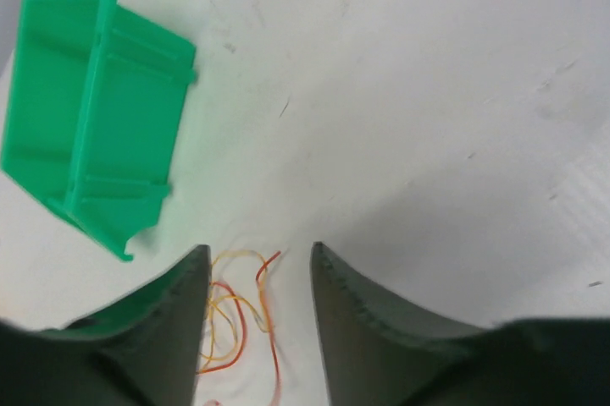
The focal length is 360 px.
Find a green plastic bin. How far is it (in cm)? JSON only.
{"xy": [102, 76], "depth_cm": 22.3}
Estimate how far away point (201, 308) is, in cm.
12.3
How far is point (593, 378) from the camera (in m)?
0.03
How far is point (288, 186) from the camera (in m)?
0.23
